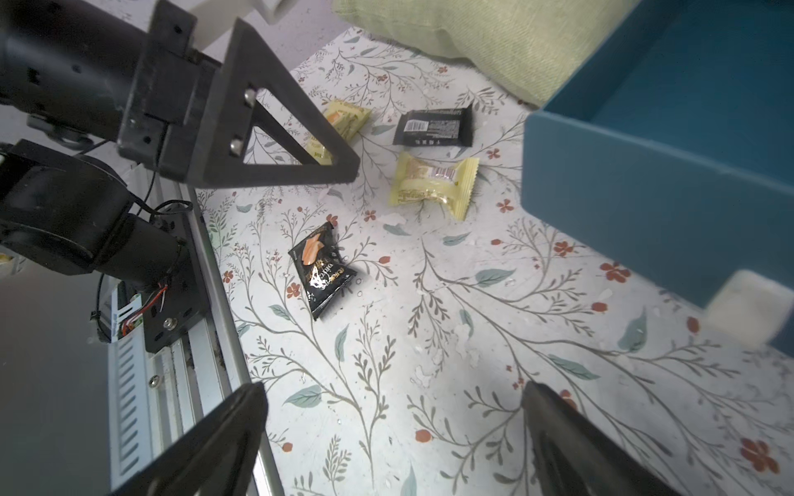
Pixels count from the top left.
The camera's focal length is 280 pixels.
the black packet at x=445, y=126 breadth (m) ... 0.041
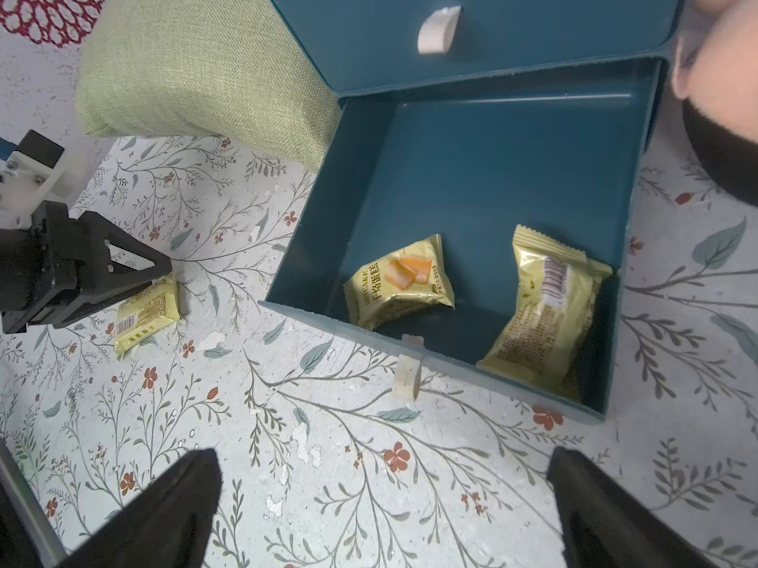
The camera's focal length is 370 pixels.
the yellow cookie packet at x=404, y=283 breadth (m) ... 0.040
